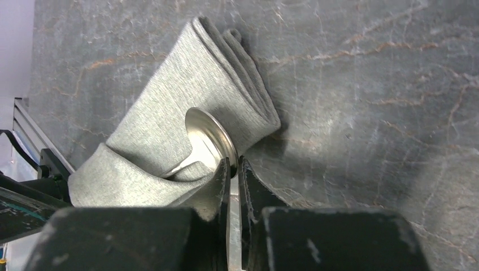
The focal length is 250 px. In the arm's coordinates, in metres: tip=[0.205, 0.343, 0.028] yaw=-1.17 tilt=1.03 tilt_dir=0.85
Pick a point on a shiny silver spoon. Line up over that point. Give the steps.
Shiny silver spoon: pixel (212, 143)
Spot straight below the gripper: (252, 161)
Error right in the picture ≈ -0.011 m
Error up in the picture ≈ 0.012 m
Picture right, in the arm's axes = (cos(yaw), sin(yaw)) = (cos(-1.17), sin(-1.17)) = (0.390, -0.921)
Picture up, in the arm's axes = (-sin(yaw), cos(yaw)) = (0.921, 0.390)
Move = error right × picture right + error up × picture up = -0.011 × (0.390, -0.921) + 0.012 × (0.921, 0.390) = (0.007, 0.015) m
Goal = tip + move = (0.205, 0.343) + (0.007, 0.015) = (0.212, 0.358) m
Distance to move = √(0.007² + 0.015²) = 0.017 m
Lined up to begin with (within 0.02 m)? 0.017 < 0.02, so yes
